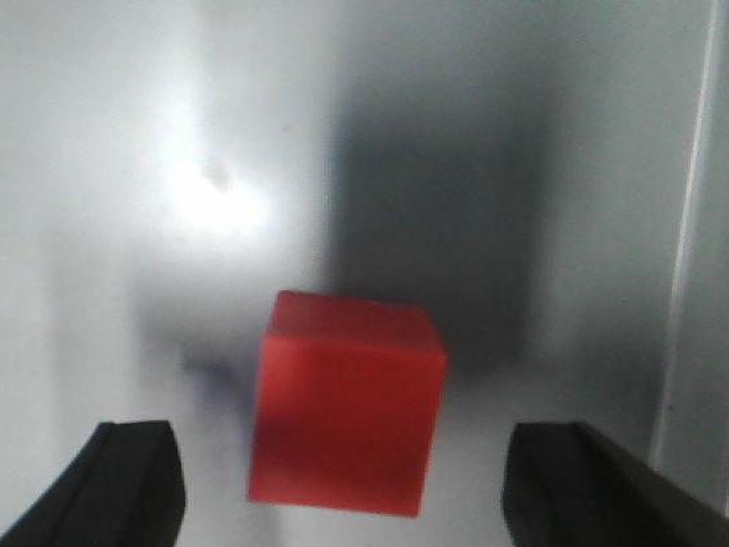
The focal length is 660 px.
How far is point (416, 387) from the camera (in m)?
0.12
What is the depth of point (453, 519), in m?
0.17
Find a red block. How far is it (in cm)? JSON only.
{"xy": [351, 378], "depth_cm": 12.6}
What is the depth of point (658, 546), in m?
0.09
